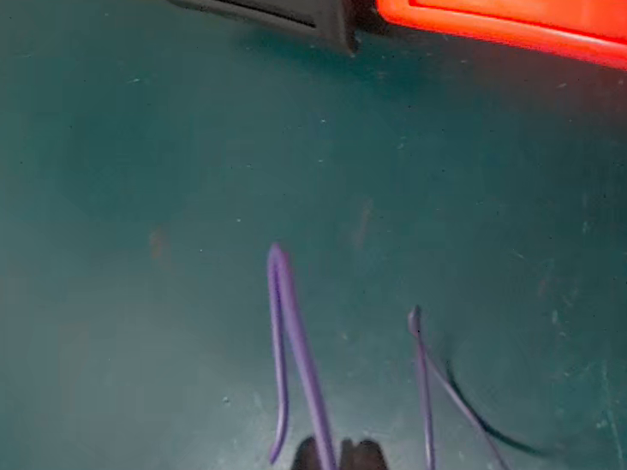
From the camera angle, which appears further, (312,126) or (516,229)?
(312,126)

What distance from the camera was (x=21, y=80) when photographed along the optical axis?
1.287 ft

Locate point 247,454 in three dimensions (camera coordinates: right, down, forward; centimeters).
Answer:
(-2.6, 8.0, 24.8)

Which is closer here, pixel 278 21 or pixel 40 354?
pixel 278 21

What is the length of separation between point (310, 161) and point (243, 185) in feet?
0.121

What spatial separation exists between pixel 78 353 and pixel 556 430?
229 mm

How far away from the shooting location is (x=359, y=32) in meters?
0.257

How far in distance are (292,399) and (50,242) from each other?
0.182 m

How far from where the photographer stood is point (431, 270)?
22.1cm

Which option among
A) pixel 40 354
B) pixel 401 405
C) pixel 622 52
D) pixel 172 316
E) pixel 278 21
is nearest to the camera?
pixel 622 52

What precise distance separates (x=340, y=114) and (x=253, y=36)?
7.3cm

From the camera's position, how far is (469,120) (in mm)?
223

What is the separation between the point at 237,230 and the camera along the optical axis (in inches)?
10.69

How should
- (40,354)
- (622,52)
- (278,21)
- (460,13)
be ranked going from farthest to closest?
(40,354), (278,21), (460,13), (622,52)

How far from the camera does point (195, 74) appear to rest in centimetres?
30.6

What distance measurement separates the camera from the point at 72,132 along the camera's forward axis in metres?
0.351

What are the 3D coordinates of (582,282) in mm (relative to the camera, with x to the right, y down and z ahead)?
(90, 13, 194)

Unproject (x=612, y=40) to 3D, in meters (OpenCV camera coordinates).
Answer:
(0.094, -0.057, 0.172)

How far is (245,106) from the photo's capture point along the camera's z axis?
28.4cm

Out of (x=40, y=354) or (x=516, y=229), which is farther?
(x=40, y=354)

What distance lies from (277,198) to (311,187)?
1.8 centimetres

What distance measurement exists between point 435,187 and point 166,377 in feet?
0.483

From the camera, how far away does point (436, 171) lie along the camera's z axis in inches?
8.92
